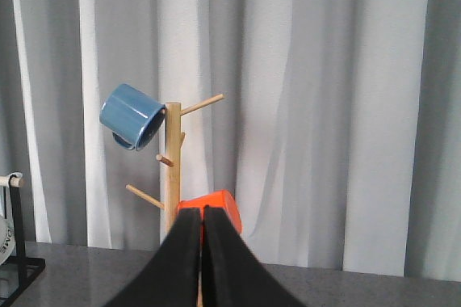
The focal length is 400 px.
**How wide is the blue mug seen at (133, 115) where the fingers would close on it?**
Approximately 8.1 centimeters

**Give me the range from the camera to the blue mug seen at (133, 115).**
Approximately 54.0 centimeters

